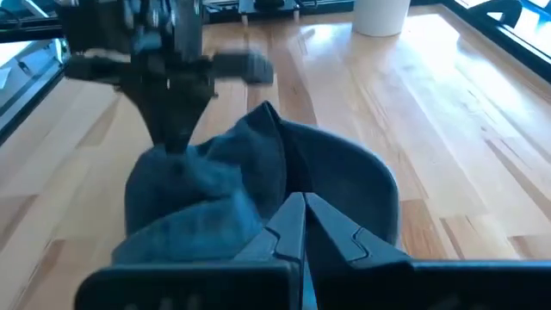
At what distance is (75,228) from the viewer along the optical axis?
25.6 centimetres

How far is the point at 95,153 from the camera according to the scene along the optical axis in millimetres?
323

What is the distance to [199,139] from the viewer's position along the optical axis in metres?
0.330

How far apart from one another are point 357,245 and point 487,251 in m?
0.217

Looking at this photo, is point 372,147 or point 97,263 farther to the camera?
point 372,147

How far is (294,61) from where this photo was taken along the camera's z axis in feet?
1.452

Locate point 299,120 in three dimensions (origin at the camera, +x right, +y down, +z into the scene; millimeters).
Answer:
(22, -45, 342)

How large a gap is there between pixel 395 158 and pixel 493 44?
12.84 inches

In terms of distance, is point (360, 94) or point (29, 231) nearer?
point (29, 231)

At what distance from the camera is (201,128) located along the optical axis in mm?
343

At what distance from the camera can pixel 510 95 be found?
35.0 centimetres

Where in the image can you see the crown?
[257, 189]

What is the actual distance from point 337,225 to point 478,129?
0.316 metres

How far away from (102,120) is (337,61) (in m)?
0.346

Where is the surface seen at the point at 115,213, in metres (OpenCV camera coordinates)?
(-0.157, 0.054, 0.264)

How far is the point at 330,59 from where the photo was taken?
44.1cm

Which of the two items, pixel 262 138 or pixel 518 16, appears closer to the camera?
pixel 262 138

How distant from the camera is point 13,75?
6.809 feet
